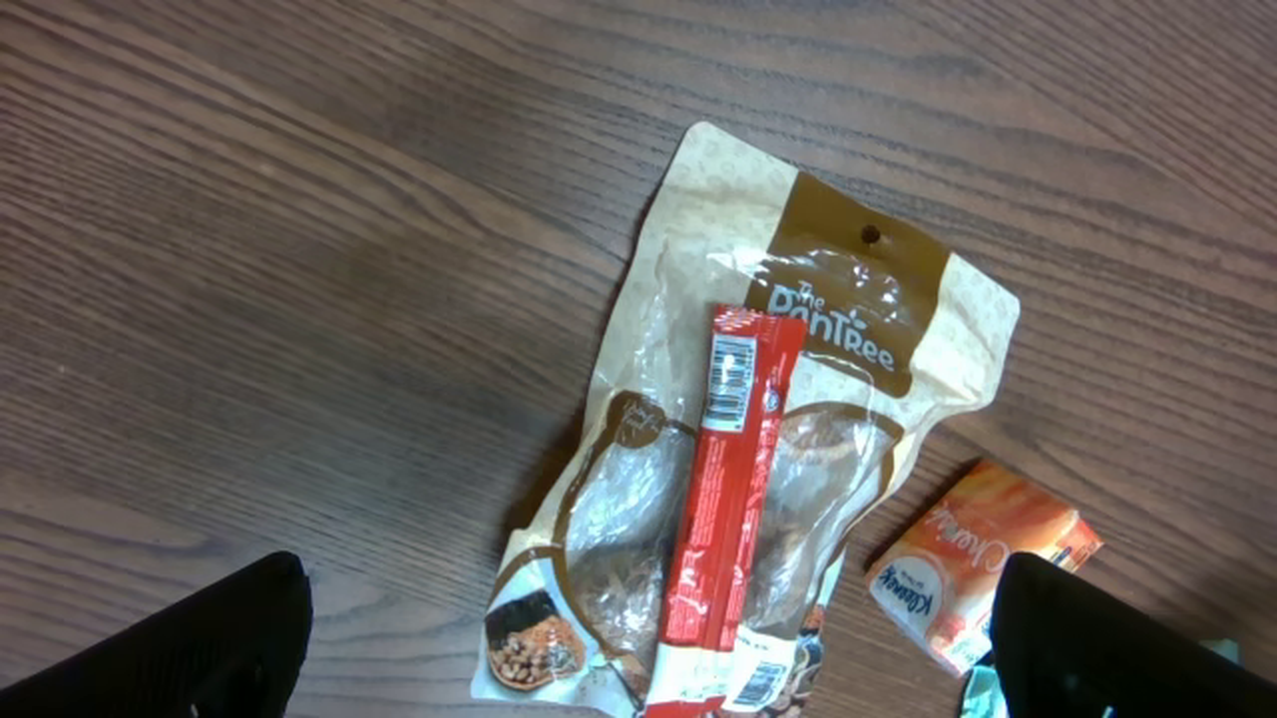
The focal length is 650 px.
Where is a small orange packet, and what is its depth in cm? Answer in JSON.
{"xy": [994, 517], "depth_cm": 25.0}
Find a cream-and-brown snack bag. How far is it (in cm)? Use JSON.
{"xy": [761, 240], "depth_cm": 23.0}
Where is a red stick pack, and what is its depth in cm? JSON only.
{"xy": [755, 348], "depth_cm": 22.1}
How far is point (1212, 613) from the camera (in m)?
0.318
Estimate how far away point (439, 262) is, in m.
0.234
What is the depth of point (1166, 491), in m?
0.298
